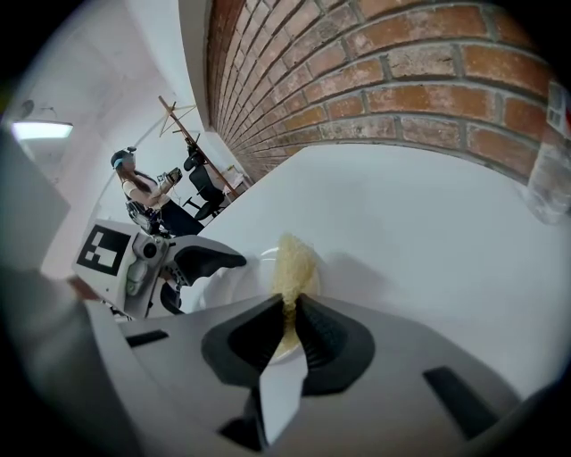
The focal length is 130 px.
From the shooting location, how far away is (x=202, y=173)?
1.80m

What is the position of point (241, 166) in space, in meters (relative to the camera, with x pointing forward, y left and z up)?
(2.167, 0.863, 1.081)

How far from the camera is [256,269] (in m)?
0.18

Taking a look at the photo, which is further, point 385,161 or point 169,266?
point 385,161

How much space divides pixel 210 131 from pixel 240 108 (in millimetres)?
1766

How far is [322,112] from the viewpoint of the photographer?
0.30 m

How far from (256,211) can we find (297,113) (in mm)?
374

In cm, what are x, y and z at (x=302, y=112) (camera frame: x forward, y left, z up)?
(35.6, -3.7, 37.6)

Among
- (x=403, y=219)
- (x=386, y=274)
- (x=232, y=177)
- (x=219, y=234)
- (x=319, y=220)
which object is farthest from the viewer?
(x=232, y=177)

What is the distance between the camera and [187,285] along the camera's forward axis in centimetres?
18.4

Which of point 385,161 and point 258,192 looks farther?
point 258,192

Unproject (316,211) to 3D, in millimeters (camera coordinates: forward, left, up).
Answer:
(206, -40, 25)

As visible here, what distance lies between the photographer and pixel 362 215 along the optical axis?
0.522 ft

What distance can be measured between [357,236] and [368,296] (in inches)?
2.67

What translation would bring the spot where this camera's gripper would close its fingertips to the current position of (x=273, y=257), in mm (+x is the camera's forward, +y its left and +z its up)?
(77, 17, 12)

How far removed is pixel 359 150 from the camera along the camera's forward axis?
271 millimetres

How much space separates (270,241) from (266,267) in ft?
0.15

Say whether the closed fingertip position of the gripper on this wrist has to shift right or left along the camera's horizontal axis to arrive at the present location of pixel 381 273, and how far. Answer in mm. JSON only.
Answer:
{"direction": "right", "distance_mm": 91}

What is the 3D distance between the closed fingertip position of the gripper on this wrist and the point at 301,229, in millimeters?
105

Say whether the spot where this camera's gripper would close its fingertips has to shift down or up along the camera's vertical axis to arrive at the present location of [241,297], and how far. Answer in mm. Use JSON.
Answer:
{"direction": "down", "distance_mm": 40}

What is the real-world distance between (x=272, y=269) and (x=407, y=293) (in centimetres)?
14.8

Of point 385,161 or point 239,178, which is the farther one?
point 239,178

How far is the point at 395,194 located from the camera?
0.15 meters

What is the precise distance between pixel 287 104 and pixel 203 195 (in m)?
2.09

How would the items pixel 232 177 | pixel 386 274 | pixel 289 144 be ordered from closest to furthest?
pixel 386 274, pixel 289 144, pixel 232 177

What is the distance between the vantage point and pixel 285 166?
0.42 meters

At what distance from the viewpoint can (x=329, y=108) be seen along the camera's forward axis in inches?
10.88
